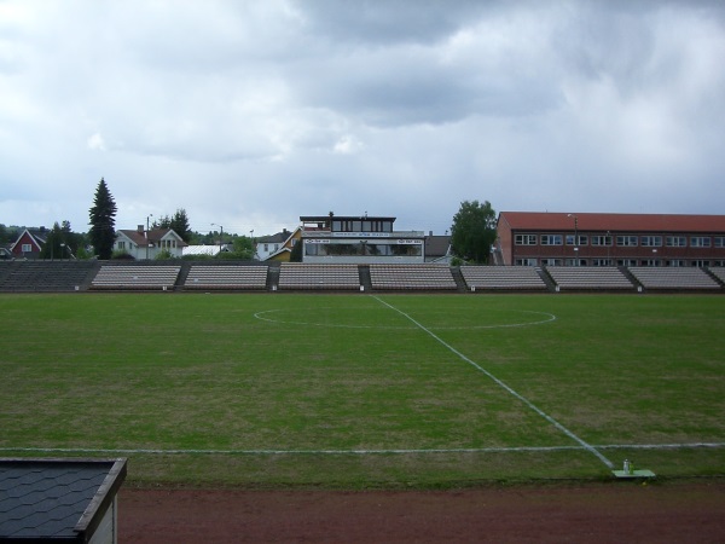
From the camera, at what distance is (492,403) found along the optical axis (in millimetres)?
13578

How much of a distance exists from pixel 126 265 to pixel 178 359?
143 ft

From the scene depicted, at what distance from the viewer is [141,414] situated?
1255cm

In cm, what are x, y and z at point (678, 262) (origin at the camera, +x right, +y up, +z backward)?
(3799, 109, -7838)

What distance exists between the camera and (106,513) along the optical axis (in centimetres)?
400

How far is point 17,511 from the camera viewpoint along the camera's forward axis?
3584 mm

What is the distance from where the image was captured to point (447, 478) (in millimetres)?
9125

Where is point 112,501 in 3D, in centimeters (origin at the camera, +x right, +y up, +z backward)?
(-156, -143, -407)

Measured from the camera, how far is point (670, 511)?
8.04 meters

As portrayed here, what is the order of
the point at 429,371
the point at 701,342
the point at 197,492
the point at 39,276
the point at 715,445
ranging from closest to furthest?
the point at 197,492 → the point at 715,445 → the point at 429,371 → the point at 701,342 → the point at 39,276

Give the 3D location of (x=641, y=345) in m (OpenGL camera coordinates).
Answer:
(9.51, -2.50, -22.25)

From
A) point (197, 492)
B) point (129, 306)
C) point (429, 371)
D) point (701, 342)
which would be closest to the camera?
point (197, 492)

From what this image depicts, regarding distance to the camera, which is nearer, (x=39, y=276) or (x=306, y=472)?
(x=306, y=472)

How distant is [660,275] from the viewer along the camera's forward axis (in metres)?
59.2

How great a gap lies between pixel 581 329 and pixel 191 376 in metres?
17.0

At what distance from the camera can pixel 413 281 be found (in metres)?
57.9

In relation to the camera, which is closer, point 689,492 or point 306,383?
point 689,492

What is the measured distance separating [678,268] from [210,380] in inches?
2222

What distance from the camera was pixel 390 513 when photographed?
795 cm

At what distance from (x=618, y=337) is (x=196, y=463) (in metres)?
18.7

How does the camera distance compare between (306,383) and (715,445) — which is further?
(306,383)

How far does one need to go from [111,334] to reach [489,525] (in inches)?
801

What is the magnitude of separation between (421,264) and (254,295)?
20.7 metres
